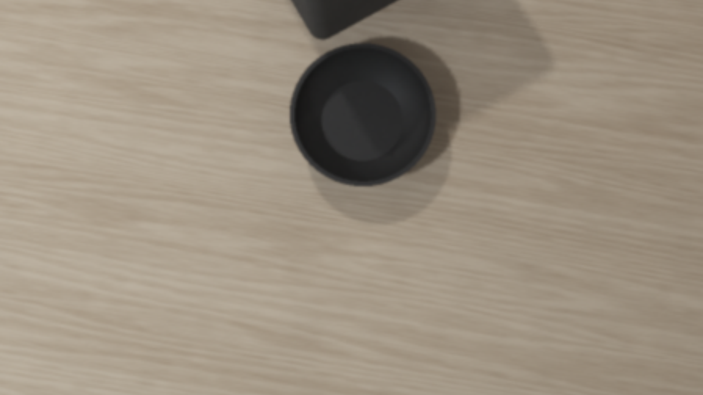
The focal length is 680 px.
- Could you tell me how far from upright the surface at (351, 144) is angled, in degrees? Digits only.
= 90
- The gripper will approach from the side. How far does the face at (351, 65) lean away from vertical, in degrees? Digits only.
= 42
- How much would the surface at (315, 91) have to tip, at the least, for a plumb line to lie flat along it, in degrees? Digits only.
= 42
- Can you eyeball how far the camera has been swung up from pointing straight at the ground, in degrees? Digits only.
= 5
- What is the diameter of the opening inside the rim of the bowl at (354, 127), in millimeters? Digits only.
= 89
